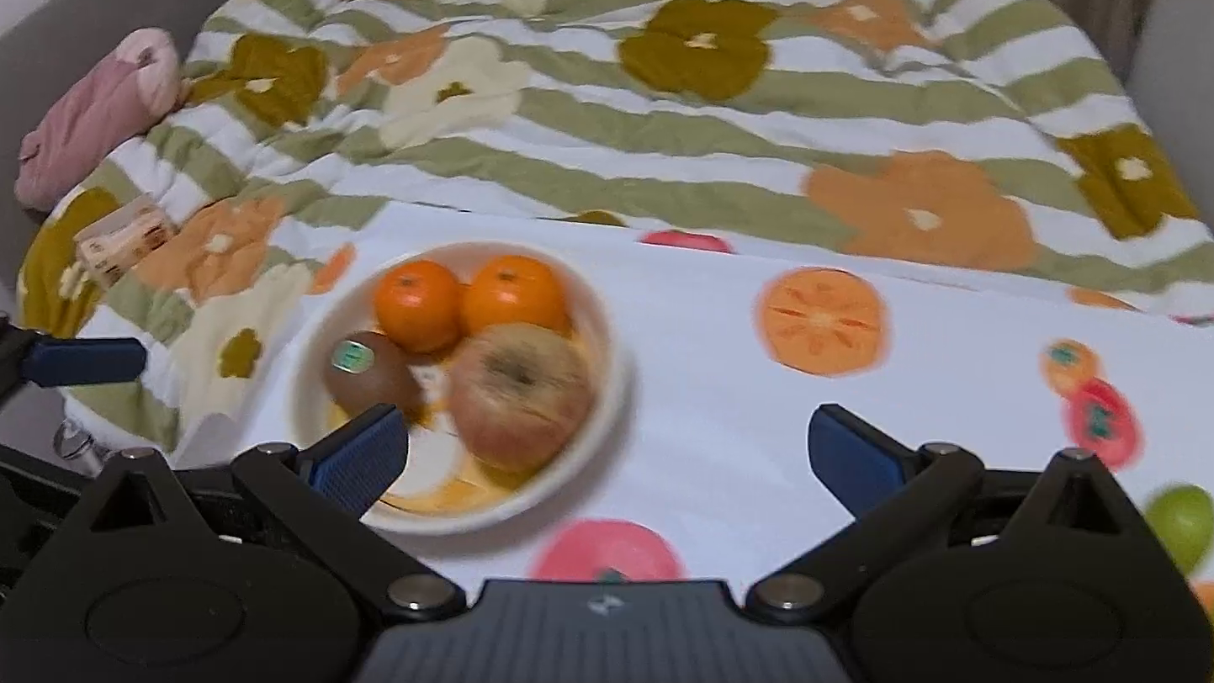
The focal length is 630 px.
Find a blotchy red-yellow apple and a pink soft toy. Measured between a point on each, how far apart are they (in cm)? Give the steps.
Blotchy red-yellow apple: pixel (519, 387), depth ≈ 27.8 cm
Pink soft toy: pixel (131, 87), depth ≈ 82.1 cm
Gap across the image ≈ 84.4 cm
Depth gap = 82.1 - 27.8 = 54.3 cm
Total distance = sqrt(gap across the image^2 + depth gap^2) = sqrt(84.4^2 + 54.3^2) = 100.4 cm
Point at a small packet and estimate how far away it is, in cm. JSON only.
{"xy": [131, 231], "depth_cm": 72.7}
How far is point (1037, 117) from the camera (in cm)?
78.3
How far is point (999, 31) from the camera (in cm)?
85.5
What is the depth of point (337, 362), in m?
0.33
